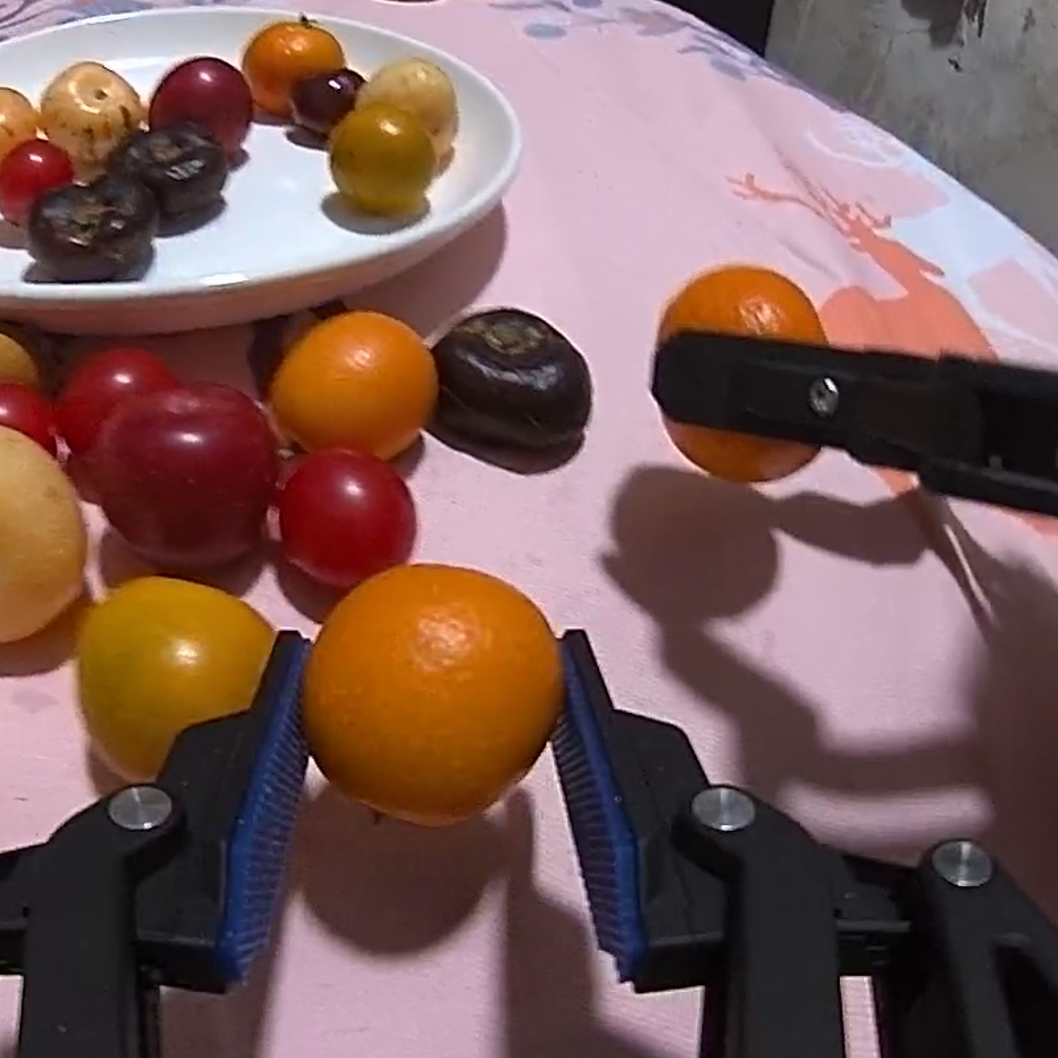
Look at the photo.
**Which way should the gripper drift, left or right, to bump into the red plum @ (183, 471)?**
left

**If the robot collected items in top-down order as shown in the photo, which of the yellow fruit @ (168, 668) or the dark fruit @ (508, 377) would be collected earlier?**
the dark fruit

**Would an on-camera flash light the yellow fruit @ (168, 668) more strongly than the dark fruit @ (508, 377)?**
yes

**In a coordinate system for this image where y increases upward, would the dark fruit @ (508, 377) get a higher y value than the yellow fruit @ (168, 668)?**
yes

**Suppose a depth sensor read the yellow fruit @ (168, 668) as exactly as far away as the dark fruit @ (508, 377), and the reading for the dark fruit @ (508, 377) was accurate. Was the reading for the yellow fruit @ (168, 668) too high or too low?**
too high

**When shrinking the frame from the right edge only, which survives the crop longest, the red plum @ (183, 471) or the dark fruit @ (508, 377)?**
the red plum

